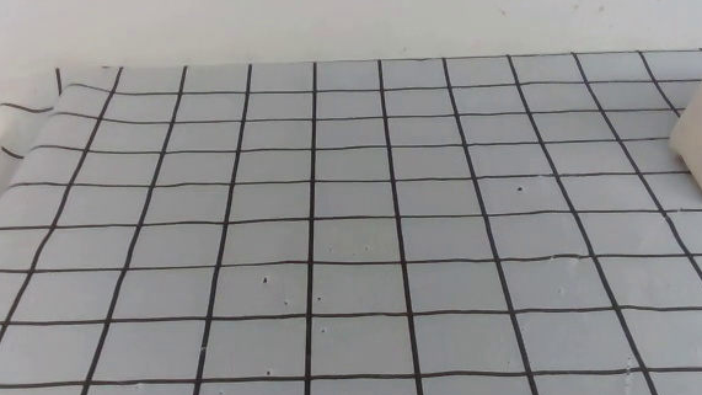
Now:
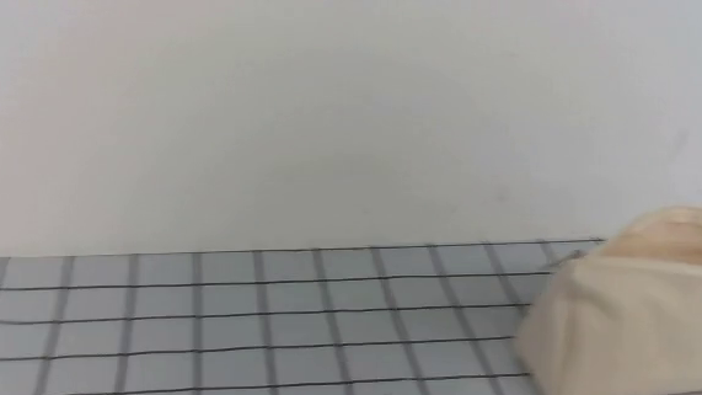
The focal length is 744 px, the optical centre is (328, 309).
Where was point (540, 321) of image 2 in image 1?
out of view
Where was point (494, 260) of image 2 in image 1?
[647, 67]
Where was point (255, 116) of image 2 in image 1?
out of view
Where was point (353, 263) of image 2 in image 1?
[483, 71]
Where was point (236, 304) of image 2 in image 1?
[355, 108]
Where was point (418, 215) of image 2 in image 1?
[560, 16]
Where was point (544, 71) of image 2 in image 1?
out of view
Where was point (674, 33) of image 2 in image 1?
out of view
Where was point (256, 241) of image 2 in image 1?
[377, 49]
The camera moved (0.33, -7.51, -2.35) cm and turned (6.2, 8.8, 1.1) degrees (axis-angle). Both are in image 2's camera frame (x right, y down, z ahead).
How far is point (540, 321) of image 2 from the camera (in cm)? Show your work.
Match in image 1: out of view, so can't triangulate
Estimated depth ≈ 45.6 cm
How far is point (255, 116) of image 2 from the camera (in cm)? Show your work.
Match in image 1: out of view, so can't triangulate
Estimated depth ≈ 52.0 cm
